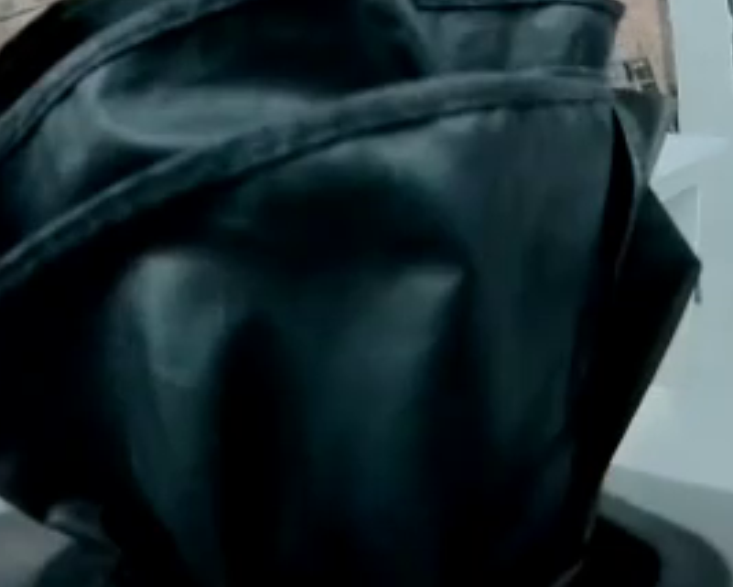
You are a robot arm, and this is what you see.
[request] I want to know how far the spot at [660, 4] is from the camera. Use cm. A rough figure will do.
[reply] 125cm
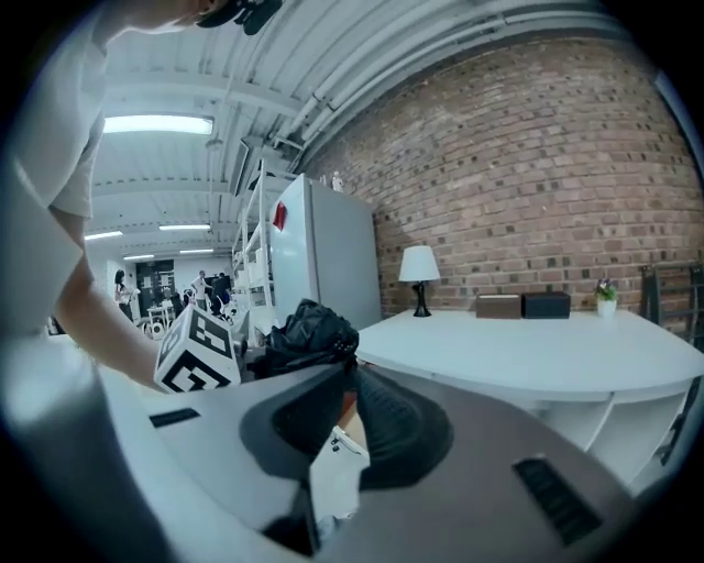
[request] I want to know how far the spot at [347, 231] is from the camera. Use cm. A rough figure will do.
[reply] 94cm
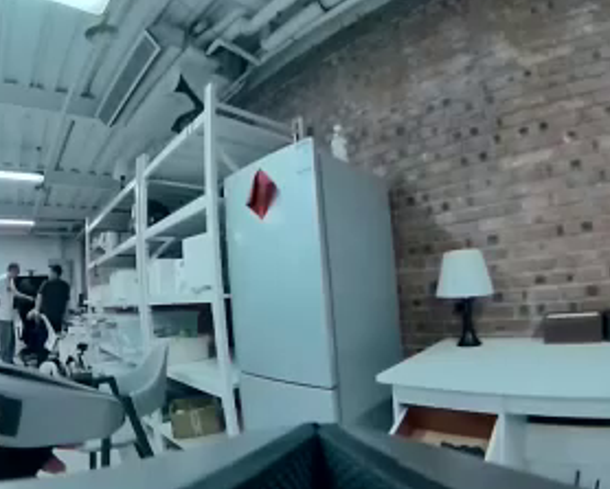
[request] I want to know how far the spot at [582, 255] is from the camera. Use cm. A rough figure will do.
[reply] 100cm
